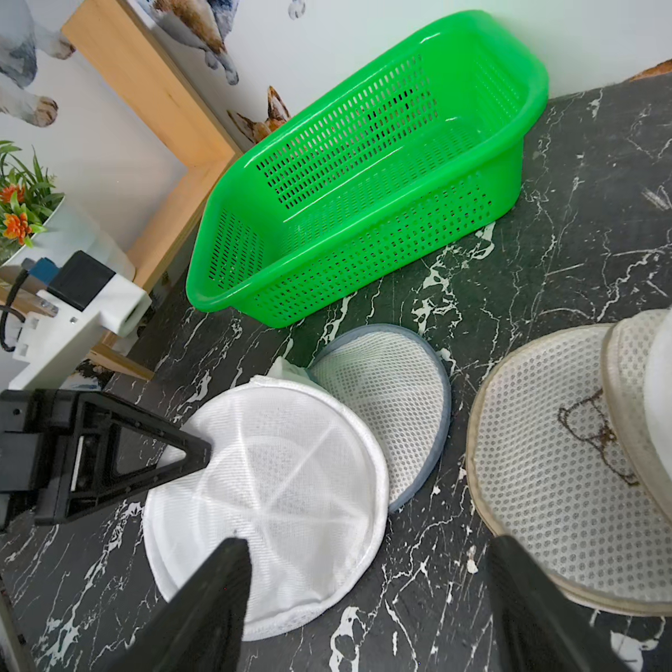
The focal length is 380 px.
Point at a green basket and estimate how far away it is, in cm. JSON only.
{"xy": [390, 169], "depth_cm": 50.0}
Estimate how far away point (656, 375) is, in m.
0.18
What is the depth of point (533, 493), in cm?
23.1
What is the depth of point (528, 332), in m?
0.30
